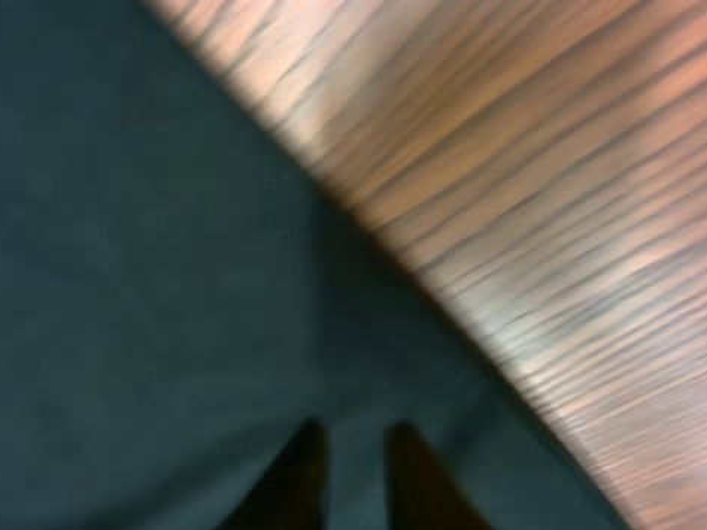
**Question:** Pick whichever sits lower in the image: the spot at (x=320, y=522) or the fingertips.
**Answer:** The spot at (x=320, y=522).

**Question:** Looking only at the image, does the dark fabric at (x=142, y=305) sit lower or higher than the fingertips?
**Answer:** Higher.

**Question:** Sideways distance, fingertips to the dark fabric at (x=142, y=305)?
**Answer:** 7.7cm to the left.

